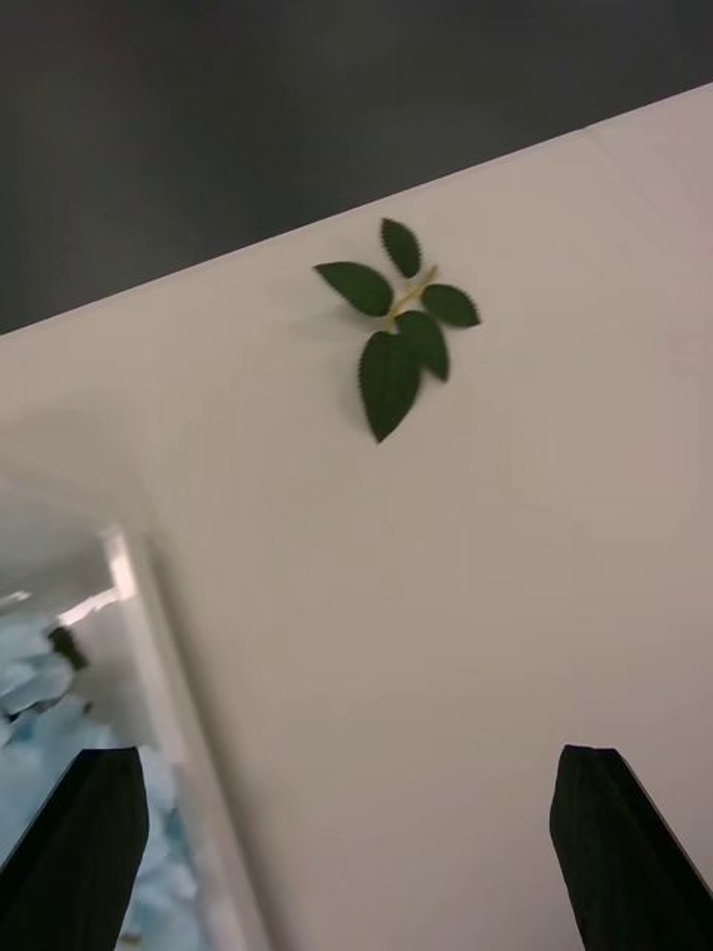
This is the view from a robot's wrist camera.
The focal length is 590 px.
Camera distance of the green leaf near (389,378) (inches)? A rough figure will do. Write numbers in words. -> fifteen inches
What's the overall length of the green leaf near (389,378) (inches)? A rough figure will do. Write numbers in words. -> three inches
In the real world, how long is the big leaf near (422,335) (inches)? A rough figure will do. Write numbers in words. -> two inches
Does the green leaf near (389,378) measure wider than 0.77 inches across? -> yes
